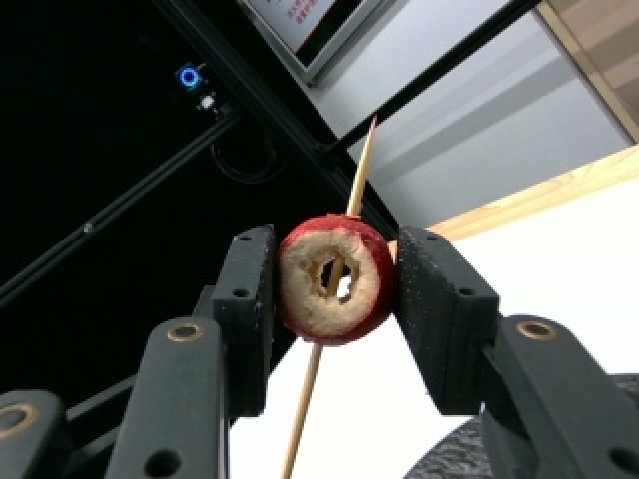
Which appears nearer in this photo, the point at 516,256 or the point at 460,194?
the point at 516,256

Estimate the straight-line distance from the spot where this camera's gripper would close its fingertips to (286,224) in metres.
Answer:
1.402

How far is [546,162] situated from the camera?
1390mm

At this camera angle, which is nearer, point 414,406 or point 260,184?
point 414,406

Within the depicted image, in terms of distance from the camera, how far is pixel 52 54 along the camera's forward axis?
1192 millimetres

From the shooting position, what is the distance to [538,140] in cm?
136.3

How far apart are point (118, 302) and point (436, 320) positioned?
123.8 centimetres

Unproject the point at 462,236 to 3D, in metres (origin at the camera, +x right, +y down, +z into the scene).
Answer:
(0.156, -0.003, 0.480)

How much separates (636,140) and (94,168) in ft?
5.053

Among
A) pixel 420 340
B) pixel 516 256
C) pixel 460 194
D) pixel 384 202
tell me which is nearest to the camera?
pixel 420 340

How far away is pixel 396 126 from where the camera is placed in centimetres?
159.3

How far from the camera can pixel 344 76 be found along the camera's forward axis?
1.541 m

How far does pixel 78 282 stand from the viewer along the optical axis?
111.9 centimetres

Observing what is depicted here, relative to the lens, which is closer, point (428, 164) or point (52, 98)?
point (52, 98)

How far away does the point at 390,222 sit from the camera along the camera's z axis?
1725mm

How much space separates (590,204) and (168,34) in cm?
141.6

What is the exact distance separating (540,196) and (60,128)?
48.13 inches

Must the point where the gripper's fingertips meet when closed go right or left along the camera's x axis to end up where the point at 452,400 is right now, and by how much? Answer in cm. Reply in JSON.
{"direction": "right", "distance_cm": 1.9}

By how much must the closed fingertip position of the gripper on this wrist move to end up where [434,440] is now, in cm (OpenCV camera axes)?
(6.4, 11.4, 14.9)

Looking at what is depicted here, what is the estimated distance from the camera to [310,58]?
155.6cm

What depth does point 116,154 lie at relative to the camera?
124.4 centimetres

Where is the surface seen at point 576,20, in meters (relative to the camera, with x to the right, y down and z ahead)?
(0.683, -0.584, 1.175)

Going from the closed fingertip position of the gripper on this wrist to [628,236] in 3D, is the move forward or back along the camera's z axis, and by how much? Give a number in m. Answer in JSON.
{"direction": "forward", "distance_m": 0.167}

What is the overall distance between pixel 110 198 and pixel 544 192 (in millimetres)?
1128

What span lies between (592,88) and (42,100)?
152.8cm

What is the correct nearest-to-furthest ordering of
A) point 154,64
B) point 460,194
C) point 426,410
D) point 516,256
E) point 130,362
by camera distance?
point 426,410 < point 516,256 < point 130,362 < point 154,64 < point 460,194

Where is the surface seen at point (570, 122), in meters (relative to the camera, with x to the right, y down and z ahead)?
(0.732, -0.342, 1.291)
